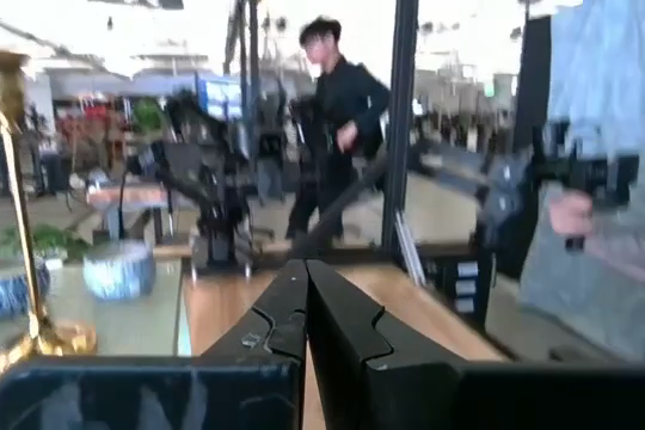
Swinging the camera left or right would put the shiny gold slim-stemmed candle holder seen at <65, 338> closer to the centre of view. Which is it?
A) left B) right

A

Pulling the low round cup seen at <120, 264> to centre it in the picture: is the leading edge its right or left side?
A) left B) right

B

